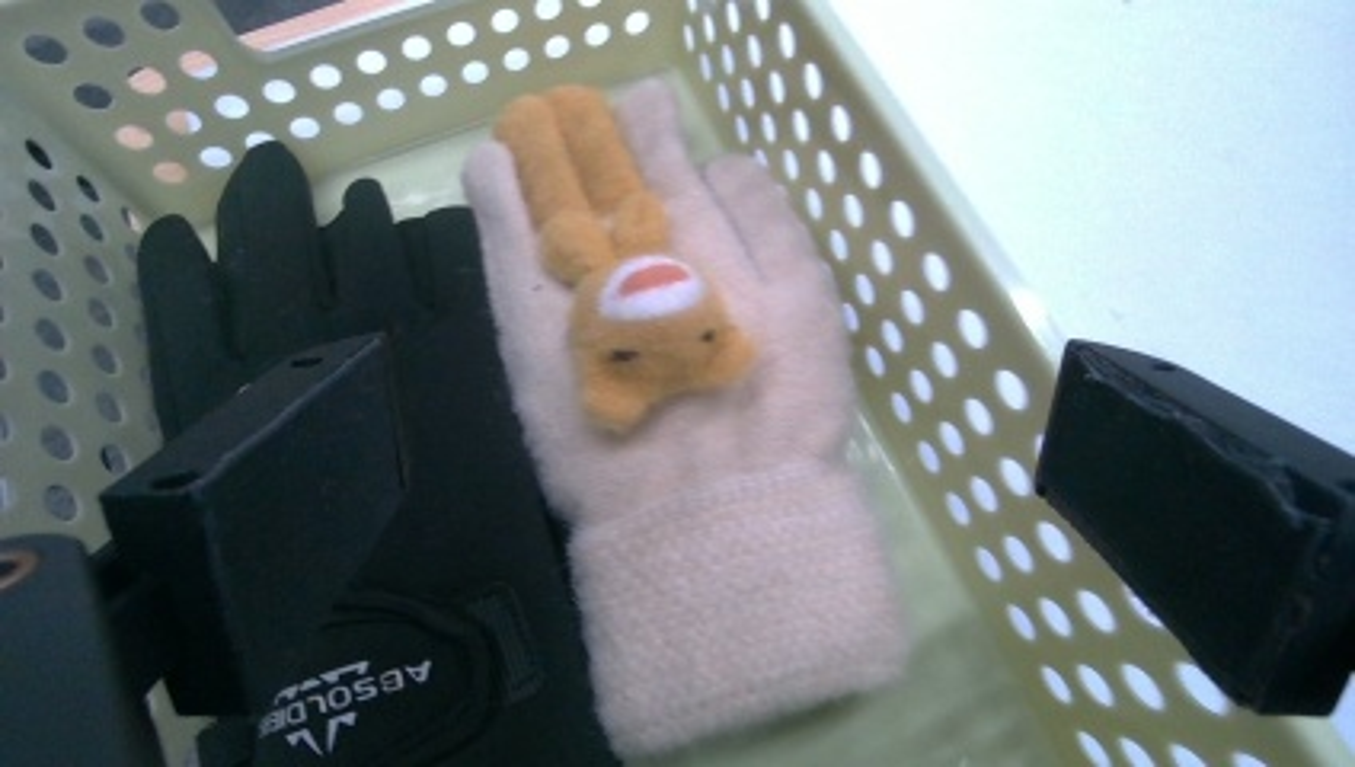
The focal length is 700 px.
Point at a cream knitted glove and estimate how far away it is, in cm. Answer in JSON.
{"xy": [736, 589], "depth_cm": 15.1}
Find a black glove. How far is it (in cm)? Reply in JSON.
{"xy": [439, 679], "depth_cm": 14.9}
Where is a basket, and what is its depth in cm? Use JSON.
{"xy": [1053, 679], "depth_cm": 16.1}
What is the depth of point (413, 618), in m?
0.15
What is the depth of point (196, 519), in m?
0.06
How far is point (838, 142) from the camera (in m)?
0.17
